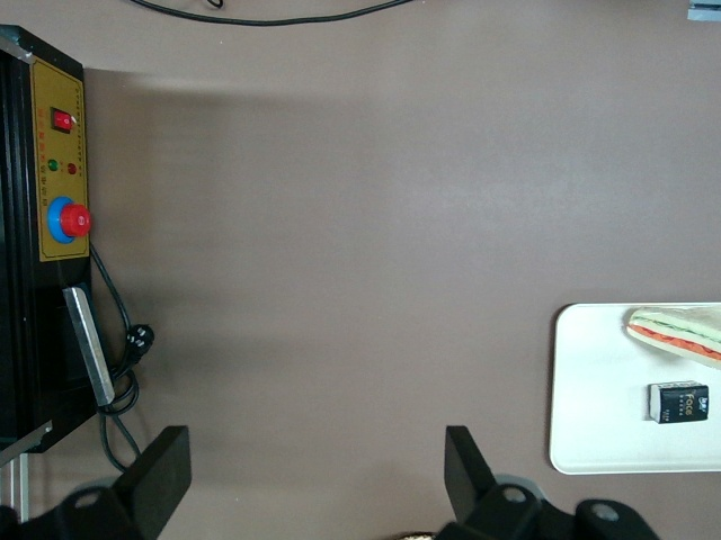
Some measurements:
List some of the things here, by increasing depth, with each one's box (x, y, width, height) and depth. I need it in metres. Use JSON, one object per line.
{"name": "black control box", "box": [0, 26, 96, 426], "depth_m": 0.465}
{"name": "sandwich", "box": [626, 307, 95, 62], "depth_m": 0.528}
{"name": "white tray", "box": [550, 304, 171, 171], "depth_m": 0.634}

